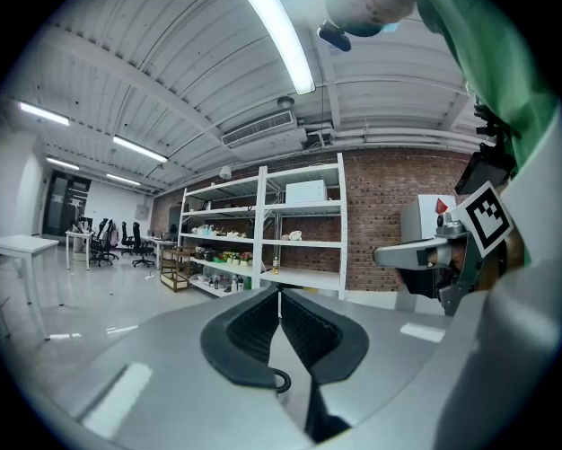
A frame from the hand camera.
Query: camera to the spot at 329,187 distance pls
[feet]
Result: approximately 6.3 feet
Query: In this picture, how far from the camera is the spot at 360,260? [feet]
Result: approximately 5.6 feet
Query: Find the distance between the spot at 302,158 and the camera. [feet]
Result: approximately 7.2 feet
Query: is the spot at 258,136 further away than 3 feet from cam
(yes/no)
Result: yes
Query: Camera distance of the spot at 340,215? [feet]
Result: approximately 6.0 feet
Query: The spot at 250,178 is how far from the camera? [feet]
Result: approximately 5.8 feet
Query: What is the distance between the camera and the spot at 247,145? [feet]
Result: approximately 6.6 feet
